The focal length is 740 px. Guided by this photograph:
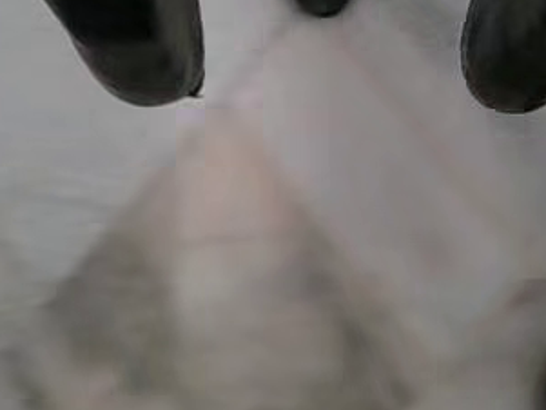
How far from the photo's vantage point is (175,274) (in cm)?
60.9

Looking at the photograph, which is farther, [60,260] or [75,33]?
[60,260]

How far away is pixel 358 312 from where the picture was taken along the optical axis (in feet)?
2.008

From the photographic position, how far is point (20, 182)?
23.84 inches

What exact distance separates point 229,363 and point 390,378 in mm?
132

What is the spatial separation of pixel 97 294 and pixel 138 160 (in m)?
0.112

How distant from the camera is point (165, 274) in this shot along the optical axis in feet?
1.998

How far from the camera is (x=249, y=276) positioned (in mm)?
609

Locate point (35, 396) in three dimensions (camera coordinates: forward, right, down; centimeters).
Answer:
(62.3, -18.9, 15.1)

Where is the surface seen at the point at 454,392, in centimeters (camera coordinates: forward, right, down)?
(61.9, 15.1, 15.4)

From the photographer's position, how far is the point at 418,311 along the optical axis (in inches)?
24.12

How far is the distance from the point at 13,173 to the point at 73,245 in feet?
0.247

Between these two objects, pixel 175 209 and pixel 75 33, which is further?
pixel 175 209

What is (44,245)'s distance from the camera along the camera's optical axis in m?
0.609

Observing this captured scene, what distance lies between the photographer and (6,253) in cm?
61.1

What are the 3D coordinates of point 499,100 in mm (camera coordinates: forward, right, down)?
(98, 31, -14)

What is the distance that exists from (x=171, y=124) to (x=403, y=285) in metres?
0.231

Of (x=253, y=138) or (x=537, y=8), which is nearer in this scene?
(x=537, y=8)

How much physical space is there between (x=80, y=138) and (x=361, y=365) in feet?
0.960

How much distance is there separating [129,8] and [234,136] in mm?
529

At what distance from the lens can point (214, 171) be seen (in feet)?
1.972
